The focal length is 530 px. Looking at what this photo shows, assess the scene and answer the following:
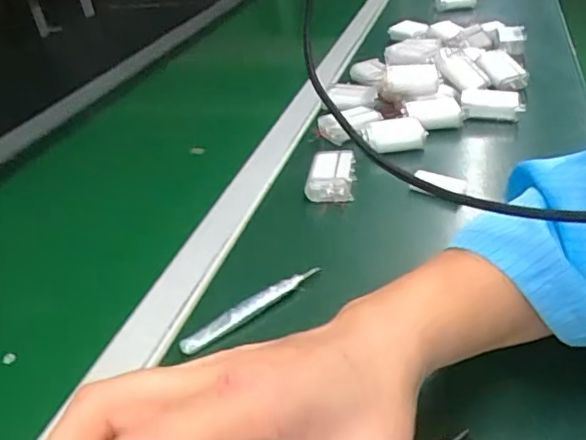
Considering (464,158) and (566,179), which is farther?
(464,158)

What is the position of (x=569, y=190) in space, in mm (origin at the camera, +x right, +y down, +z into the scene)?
(143, -15, 274)

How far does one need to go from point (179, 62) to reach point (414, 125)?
51.5cm

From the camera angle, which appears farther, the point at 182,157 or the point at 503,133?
the point at 182,157

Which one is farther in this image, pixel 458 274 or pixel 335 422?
pixel 458 274

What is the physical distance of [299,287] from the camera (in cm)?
38.0

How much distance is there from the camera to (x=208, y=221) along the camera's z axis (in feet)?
1.526

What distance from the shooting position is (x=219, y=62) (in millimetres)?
932

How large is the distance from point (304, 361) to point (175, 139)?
1119 mm

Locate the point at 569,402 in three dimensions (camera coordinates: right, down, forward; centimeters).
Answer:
(14.6, 9.7, 28.0)

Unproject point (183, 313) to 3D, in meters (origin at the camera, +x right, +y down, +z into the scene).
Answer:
(-0.077, 0.066, 0.375)

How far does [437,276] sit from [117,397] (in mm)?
160

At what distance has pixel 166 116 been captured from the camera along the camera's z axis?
3.680ft

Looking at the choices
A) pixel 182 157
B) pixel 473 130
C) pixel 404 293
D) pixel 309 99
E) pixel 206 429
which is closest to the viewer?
pixel 206 429

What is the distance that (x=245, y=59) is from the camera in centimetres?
89.4

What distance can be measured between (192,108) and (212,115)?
0.196 feet

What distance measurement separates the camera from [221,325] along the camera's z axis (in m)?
0.353

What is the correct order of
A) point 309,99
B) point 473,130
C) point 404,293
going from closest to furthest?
point 404,293
point 473,130
point 309,99

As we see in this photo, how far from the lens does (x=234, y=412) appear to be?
156 millimetres

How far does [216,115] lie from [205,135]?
9.6 centimetres

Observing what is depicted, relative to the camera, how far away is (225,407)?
0.156 meters

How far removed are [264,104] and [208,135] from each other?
190mm

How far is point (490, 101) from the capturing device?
0.584 metres
